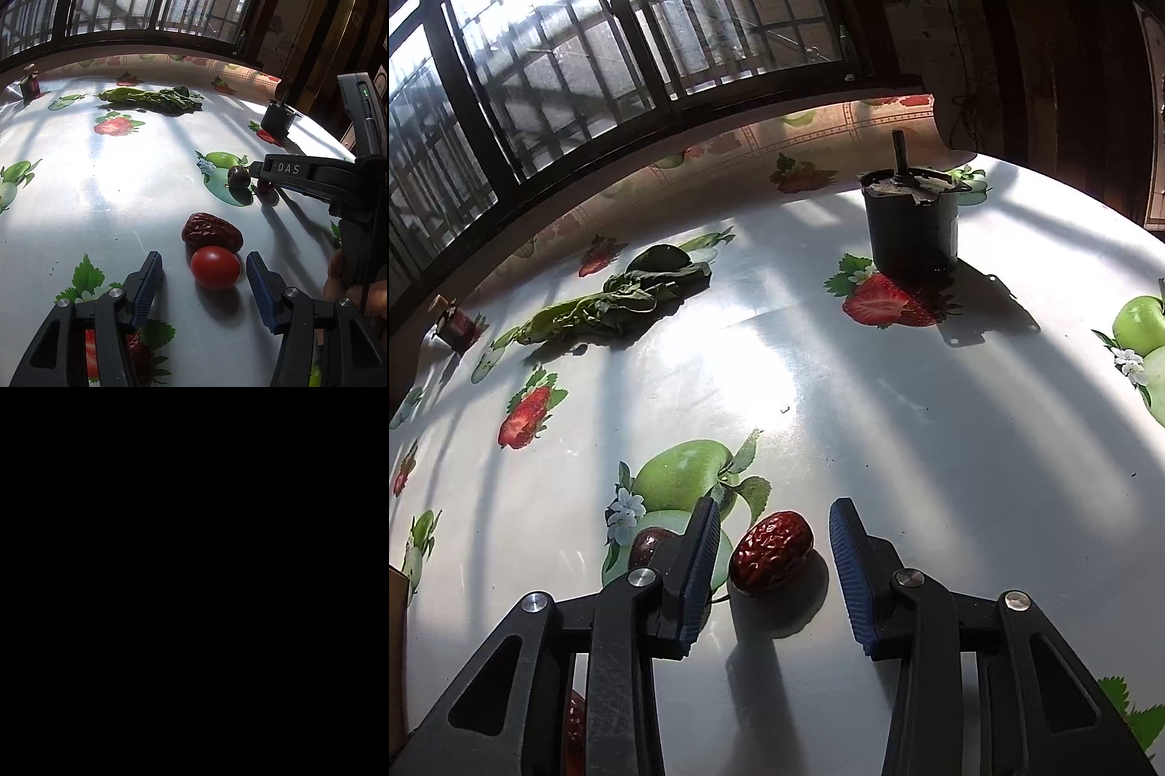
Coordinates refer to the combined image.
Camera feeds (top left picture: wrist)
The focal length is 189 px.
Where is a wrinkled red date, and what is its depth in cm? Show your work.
Position in the image: (212, 232)
Edge pixels: (182, 228), (242, 236)
Span in the image = √((242 - 182)² + (236 - 228)²) = 61 px
Physical span ≈ 4.3 cm
Depth = focal length · physical span / span in the image = 189 · 4.3 / 61 = 13.3 cm
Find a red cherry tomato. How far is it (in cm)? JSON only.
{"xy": [215, 267], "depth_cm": 10.6}
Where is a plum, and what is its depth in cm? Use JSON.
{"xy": [238, 177], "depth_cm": 18.5}
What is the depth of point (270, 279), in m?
0.085
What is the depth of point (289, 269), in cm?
14.8
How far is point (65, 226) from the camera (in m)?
0.120
